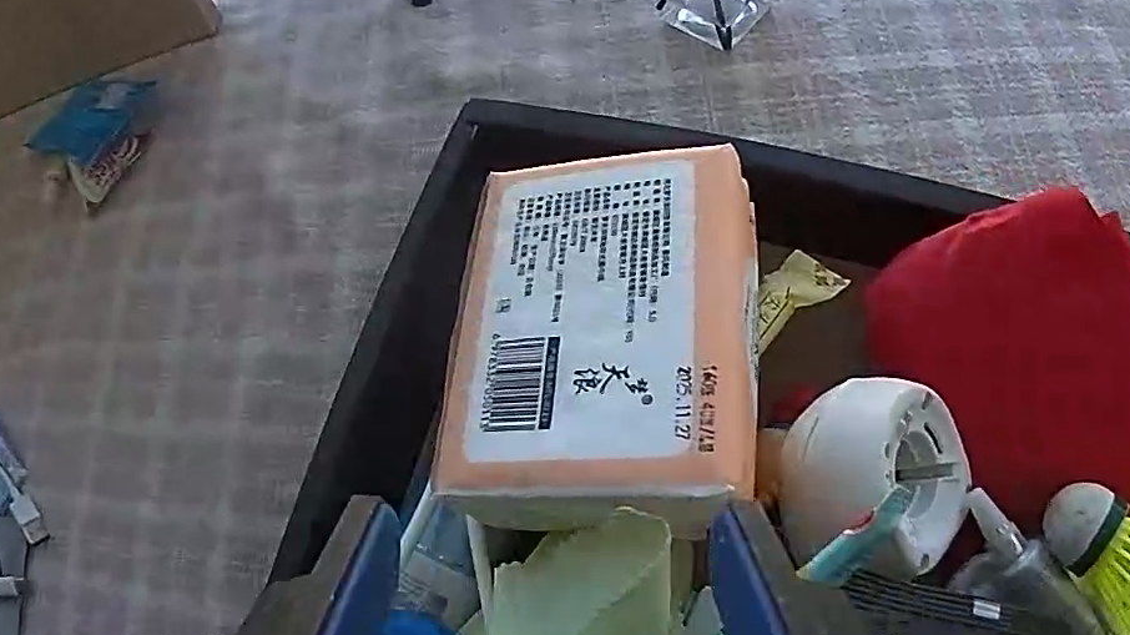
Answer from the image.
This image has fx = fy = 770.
Which side of the frame, left or right, would you cut away to lose the orange tissue pack while keeping the red pouch? -> Left.
Which way does the red pouch travel if it's shoved inward, toward the photo's middle, right or left? -> Left.
